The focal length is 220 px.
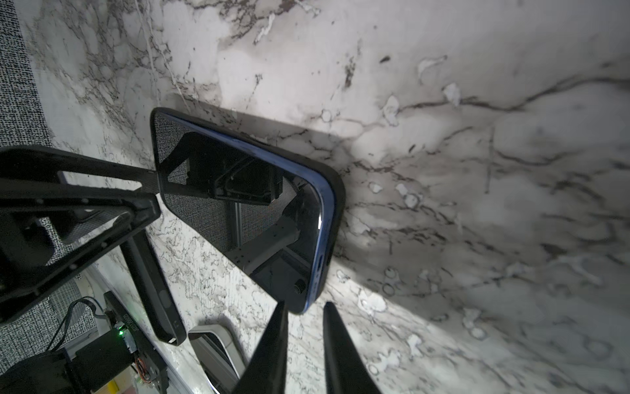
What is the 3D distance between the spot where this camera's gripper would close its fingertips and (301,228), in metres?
0.035

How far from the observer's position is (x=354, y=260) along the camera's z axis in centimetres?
10.4

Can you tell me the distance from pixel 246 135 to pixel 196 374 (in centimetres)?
28.7

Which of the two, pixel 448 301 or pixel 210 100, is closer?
pixel 448 301

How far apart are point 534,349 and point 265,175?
113 mm

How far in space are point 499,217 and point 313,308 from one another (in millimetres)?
98

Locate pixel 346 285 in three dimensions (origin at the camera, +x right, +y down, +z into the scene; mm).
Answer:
(20, 45, 110)

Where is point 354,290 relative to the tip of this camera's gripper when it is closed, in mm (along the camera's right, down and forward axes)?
(25, -4, 14)

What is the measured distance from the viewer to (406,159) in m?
0.082

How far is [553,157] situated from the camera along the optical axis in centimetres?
6.1

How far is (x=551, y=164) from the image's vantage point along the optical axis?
0.062 meters

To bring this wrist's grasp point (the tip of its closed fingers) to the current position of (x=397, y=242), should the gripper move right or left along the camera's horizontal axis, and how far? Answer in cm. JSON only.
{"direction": "right", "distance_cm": 3.9}

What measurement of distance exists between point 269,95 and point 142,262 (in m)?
0.230

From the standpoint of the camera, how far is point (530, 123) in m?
0.062

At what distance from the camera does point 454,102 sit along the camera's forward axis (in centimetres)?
7.1

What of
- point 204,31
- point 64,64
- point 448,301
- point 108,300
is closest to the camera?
point 448,301

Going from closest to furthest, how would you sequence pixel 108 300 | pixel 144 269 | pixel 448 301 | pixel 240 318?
pixel 448 301 < pixel 240 318 < pixel 144 269 < pixel 108 300

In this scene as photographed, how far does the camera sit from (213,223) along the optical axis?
0.139 m

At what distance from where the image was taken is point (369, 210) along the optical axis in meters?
0.095

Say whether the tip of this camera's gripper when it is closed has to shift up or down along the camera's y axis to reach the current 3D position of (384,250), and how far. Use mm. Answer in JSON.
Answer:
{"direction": "up", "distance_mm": 26}

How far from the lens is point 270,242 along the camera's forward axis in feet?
0.359

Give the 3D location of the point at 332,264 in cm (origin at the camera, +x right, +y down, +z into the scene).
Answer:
(1.3, 3.5, 11.2)

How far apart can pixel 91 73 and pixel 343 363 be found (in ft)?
1.072

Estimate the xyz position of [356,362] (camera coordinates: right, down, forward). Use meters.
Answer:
(0.014, 0.046, 0.063)

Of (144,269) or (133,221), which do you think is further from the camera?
(144,269)

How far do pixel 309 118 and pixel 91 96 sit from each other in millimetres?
285
